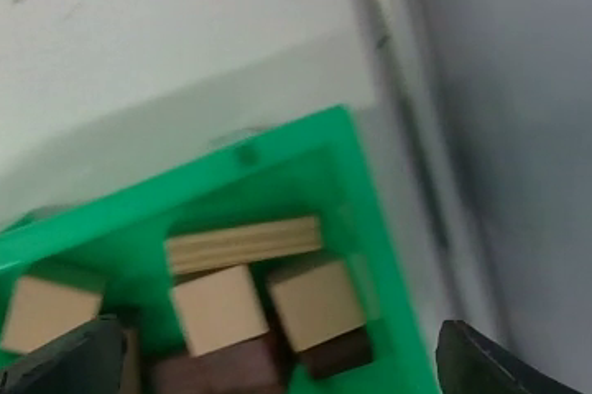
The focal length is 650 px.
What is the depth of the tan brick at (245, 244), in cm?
24.6
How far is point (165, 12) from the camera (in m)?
0.251
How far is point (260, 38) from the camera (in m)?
0.260
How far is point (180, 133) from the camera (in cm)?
26.1
